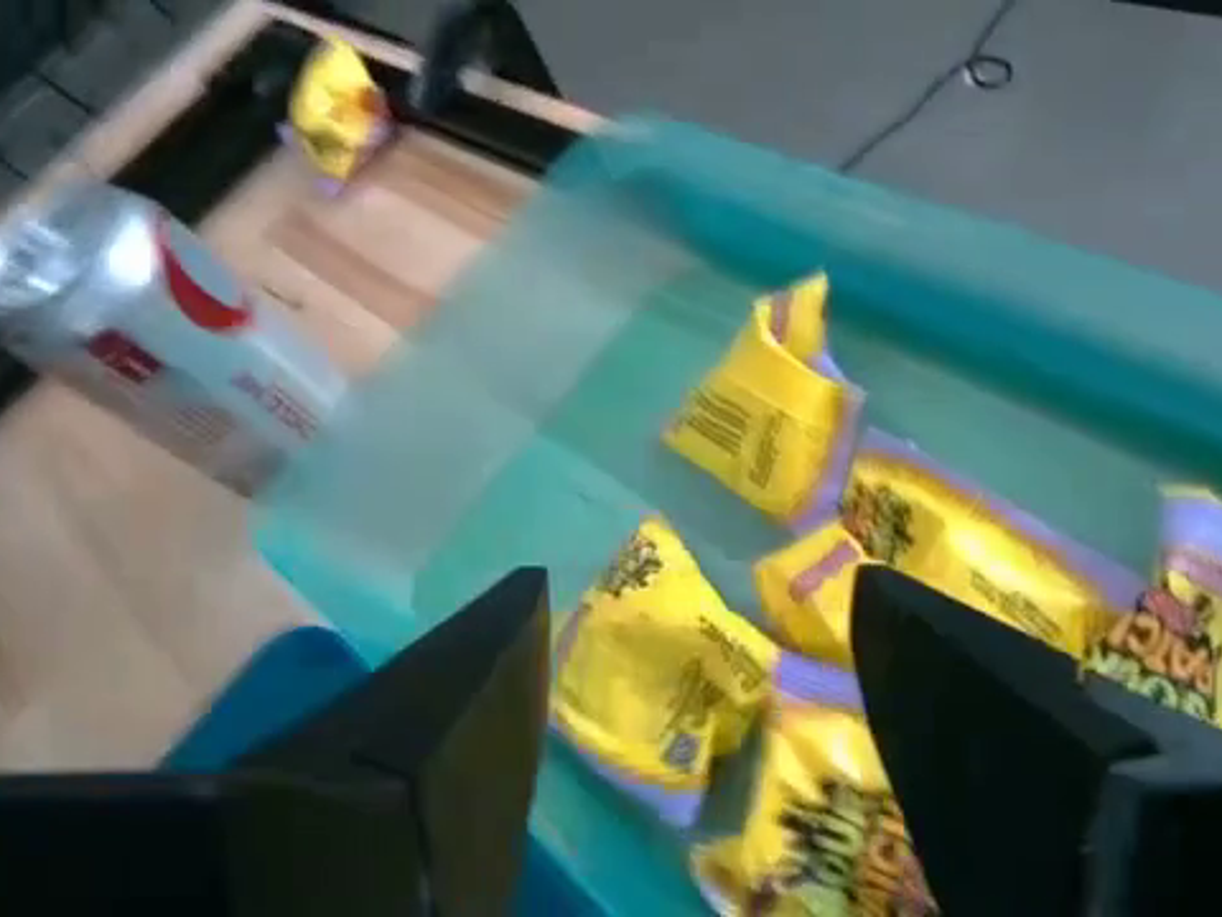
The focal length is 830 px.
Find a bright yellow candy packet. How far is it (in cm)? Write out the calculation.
Pixel: (660, 683)
Edge pixels: (596, 767), (717, 594)
Apparent span = √((717 - 596)² + (767 - 594)²) = 211 px
Actual span ≈ 5.9 cm
Distance = focal length × actual span / apparent span = 830 × 5.9 / 211 = 23.2 cm
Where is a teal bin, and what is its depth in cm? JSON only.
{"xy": [1080, 378], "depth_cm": 23.6}
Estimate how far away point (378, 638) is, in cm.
22.9
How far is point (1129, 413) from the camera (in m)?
0.231
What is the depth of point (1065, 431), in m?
0.245
